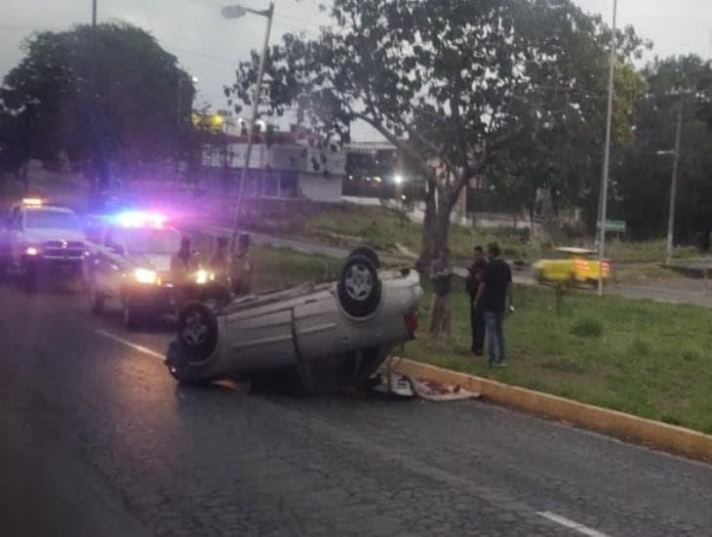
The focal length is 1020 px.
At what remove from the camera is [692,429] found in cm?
1015

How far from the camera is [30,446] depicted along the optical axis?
27.4 feet

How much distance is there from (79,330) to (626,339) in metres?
9.40

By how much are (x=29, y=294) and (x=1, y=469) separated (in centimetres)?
1541

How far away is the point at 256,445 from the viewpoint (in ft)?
28.6

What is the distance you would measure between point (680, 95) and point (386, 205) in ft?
73.9

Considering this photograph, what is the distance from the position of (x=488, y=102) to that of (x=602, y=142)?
372 cm

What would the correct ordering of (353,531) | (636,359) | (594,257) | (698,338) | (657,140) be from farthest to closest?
(657,140), (594,257), (698,338), (636,359), (353,531)

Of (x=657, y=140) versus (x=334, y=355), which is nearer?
(x=334, y=355)

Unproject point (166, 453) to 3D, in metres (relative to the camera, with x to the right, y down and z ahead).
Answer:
(-1.56, 1.52, 8.33)

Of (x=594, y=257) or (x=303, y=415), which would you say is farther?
(x=594, y=257)

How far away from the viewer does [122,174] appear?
38.4 m

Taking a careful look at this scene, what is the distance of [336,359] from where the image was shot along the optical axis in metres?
11.3

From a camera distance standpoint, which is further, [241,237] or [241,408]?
[241,237]

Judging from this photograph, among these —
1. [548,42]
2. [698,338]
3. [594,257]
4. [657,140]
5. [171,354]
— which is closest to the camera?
[171,354]

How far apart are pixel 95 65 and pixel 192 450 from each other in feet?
96.7

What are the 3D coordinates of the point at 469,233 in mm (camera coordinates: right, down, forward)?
(6635, -2022, 59281)

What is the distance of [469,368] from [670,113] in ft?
203

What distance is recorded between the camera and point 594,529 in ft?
22.0

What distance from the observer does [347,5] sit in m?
27.8

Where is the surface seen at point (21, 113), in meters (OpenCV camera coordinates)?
(-15.21, -7.04, 46.22)

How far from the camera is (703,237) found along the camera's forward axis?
74812 mm

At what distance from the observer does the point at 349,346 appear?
11.0m
